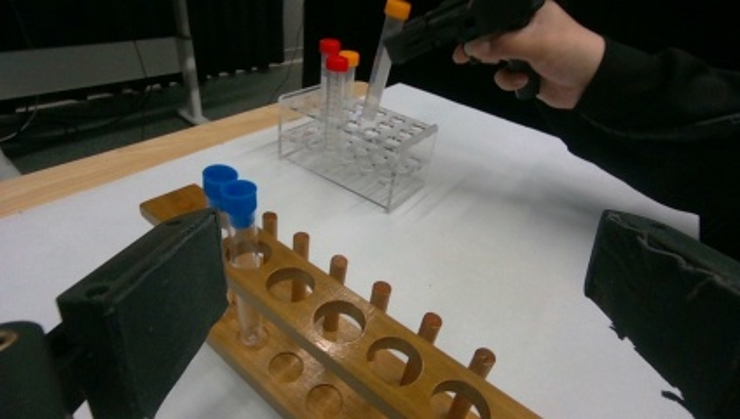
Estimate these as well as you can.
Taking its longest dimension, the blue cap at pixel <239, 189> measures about two centimetres.
